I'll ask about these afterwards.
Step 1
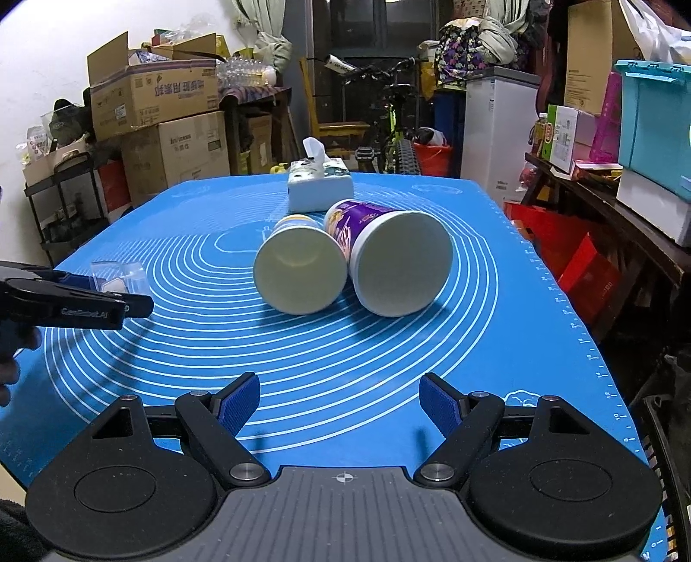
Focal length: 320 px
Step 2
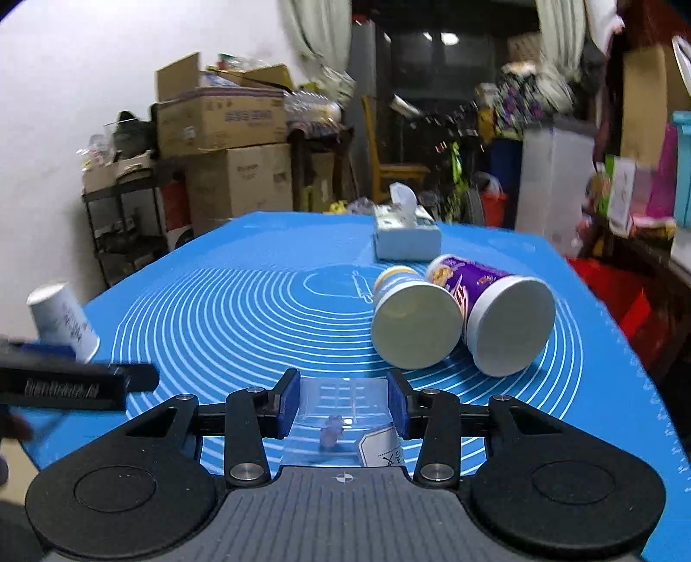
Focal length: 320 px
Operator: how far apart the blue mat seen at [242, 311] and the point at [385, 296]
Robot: Roughly 17.1 cm in a straight line.
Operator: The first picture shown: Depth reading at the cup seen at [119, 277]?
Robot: It's roughly 22.0 cm from the lens.
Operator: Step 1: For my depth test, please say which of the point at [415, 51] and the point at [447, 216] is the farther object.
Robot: The point at [415, 51] is deeper.
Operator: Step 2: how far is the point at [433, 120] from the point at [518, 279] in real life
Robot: That's roughly 141.1 cm.
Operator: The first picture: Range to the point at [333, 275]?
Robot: Estimated at 23.7 cm.
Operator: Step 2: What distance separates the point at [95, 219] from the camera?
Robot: Approximately 101.7 cm.
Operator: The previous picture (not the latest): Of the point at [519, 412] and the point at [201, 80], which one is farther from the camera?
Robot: The point at [201, 80] is more distant.
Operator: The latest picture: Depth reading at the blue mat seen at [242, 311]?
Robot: Somewhere near 32.9 cm.
